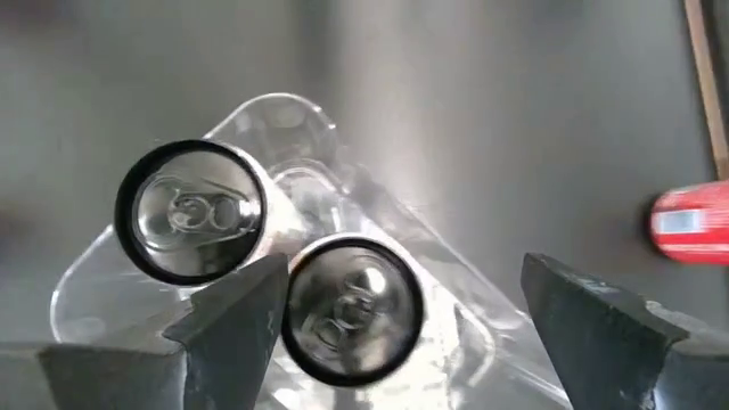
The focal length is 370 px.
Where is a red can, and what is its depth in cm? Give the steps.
Pixel: (689, 212)
Edge pixels: (689, 187), (689, 262)
Span in pixels = 262 - 187 = 75 px
Physical span ≈ 6.1 cm
Depth = focal length · physical span / span in pixels = 370 · 6.1 / 75 = 30.1 cm
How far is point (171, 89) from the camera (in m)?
0.297
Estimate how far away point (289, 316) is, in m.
0.133
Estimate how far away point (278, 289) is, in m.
0.096
